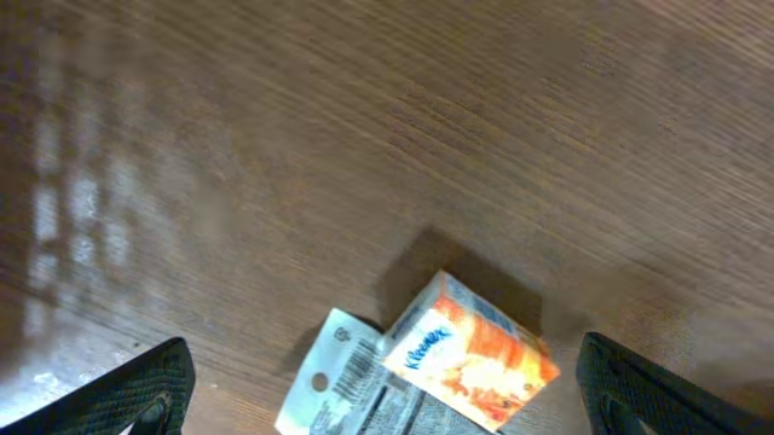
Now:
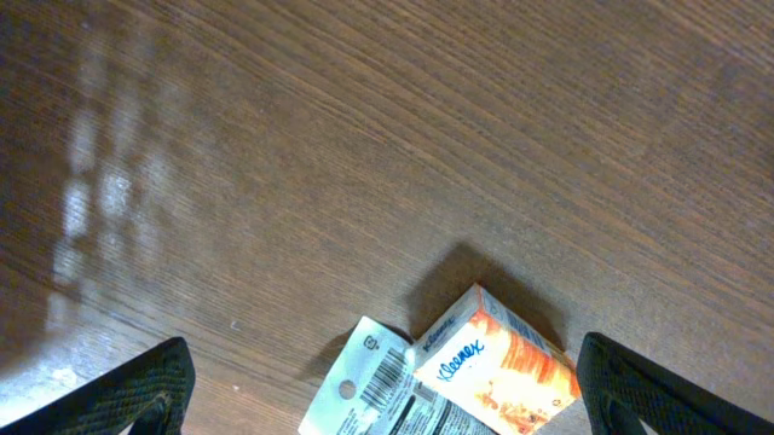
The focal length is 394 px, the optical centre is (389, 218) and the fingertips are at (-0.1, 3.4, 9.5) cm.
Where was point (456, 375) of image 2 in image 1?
[423, 362]
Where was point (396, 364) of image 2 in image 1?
[367, 354]
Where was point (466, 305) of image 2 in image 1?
[430, 291]
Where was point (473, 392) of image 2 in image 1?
[441, 378]
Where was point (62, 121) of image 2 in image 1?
[25, 126]
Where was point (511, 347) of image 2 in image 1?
[476, 331]
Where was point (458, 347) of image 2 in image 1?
[423, 333]
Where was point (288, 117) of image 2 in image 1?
[242, 111]
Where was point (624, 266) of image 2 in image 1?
[592, 246]
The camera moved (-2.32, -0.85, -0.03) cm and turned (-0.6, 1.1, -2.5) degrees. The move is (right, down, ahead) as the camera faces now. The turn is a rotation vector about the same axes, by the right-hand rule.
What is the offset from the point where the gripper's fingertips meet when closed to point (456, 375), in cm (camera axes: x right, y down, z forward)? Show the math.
Same point in image 1: (423, 362)
Lens distortion: small
With the camera's turn undone = (423, 362) rotated by (0.6, -1.1, 2.5) degrees = (409, 358)
Disparity in x = 409 − 456 = -47 px
Pixels from centre = 409 − 389 = 20 px
Depth = (focal length × move right − pixels from centre × move ahead) ÷ disparity = (394 × (-2.32) − 20 × (-0.03)) ÷ (-47) = (-914.08 − (-0.6)) ÷ (-47) = -913.48 ÷ (-47) = 19.4 cm
Right of the camera = (x − centre x) × depth ÷ focal length = (456 − 389) × 19.4 ÷ 394 = 3.3 cm
Down from the camera = (y − centre y) × depth ÷ focal length = (375 − 218) × 19.4 ÷ 394 = 7.7 cm
Offset = (right, down, depth) − fingertips = (3.3, 7.7, 19.4) − (-0.1, 3.4, 9.5) = (3.4, 4.3, 9.9) cm
If I closed now, would that point be between the fingertips? no
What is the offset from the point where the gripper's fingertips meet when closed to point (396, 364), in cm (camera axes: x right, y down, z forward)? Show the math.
Same point in image 1: (367, 354)
Lens distortion: small
With the camera's turn undone = (367, 354) rotated by (0.6, -1.1, 2.5) degrees = (354, 348)
Disparity in x = 354 − 396 = -42 px
Pixels from centre = 354 − 389 = -35 px
Depth = (focal length × move right − pixels from centre × move ahead) ÷ disparity = (394 × (-2.32) − (-35) × (-0.03)) ÷ (-42) = (-914.08 − 1.05) ÷ (-42) = -915.13 ÷ (-42) = 21.8 cm
Right of the camera = (x − centre x) × depth ÷ focal length = (396 − 389) × 21.8 ÷ 394 = 0.4 cm
Down from the camera = (y − centre y) × depth ÷ focal length = (364 − 218) × 21.8 ÷ 394 = 8.1 cm
Offset = (right, down, depth) − fingertips = (0.4, 8.1, 21.8) − (-0.1, 3.4, 9.5) = (0.5, 4.7, 12.3) cm
If I closed now, would that point be between the fingertips? no
